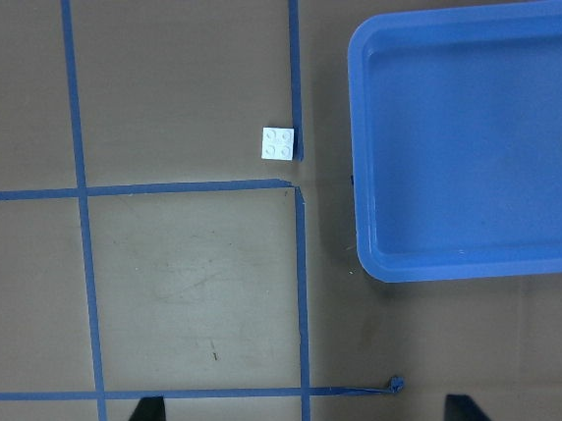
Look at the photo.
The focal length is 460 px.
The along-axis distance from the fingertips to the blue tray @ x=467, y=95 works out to 33.7 cm.
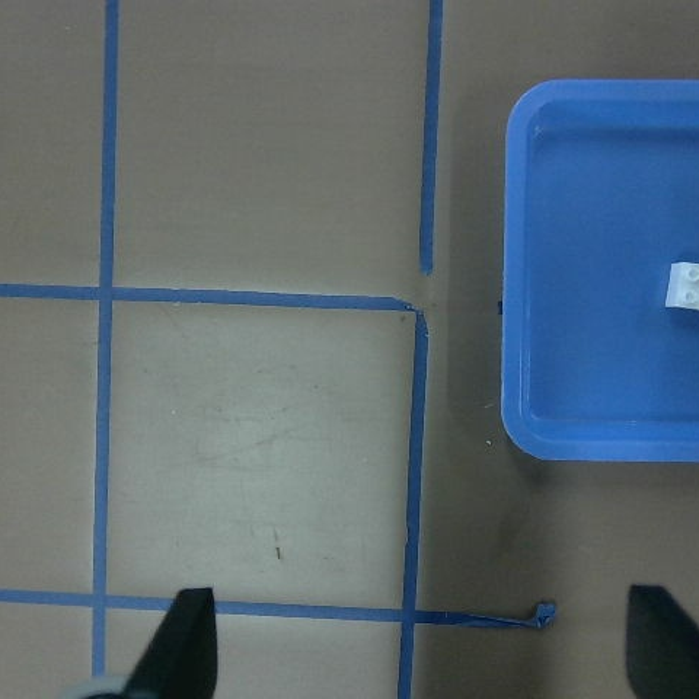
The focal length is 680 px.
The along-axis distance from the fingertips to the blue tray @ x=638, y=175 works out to 35.9 cm.
